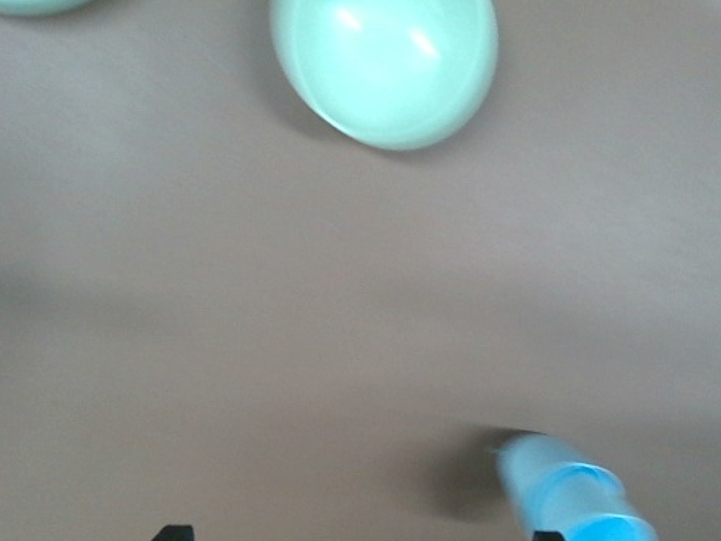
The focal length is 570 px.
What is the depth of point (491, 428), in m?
0.51
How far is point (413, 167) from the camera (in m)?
0.44
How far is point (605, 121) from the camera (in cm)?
45.2
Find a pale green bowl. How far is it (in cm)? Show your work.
Position in the image: (384, 59)
Edge pixels: (282, 68), (494, 68)
Apparent size = 494 − 282 = 212 px
True size ≈ 14.2 cm
Distance from the camera = focal length × true size / apparent size = 570 × 14.2 / 212 = 38.2 cm
